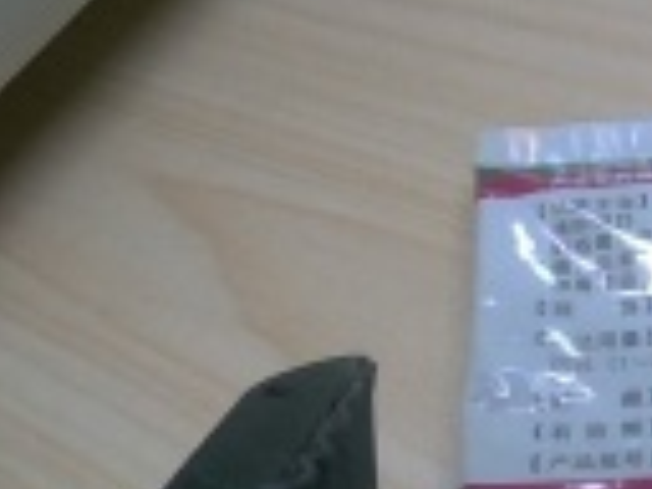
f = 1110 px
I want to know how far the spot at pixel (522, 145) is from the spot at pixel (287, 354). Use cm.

Approximately 4.4 centimeters.

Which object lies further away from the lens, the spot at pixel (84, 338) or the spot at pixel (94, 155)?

Looks like the spot at pixel (94, 155).

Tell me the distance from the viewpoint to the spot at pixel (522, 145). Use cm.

Roughly 15.8 centimeters.

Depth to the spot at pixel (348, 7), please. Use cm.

19.7 centimeters.

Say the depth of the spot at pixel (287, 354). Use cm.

Roughly 15.2 centimeters from the viewpoint.

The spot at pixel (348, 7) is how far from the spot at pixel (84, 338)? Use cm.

7.3 centimeters or so.

